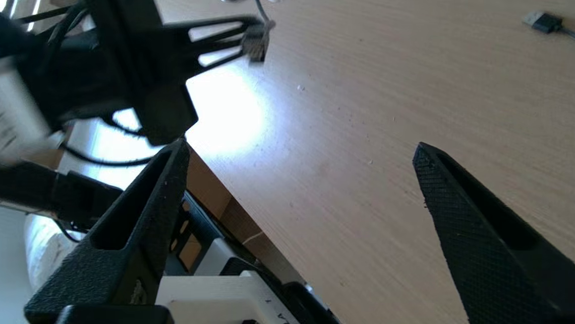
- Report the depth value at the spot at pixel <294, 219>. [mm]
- 444mm
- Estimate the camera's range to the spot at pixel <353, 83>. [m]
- 0.418m
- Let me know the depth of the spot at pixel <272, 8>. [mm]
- 565mm
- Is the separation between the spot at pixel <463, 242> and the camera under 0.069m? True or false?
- False
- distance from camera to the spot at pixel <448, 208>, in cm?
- 9.8cm
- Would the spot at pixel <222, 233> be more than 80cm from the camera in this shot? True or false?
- False
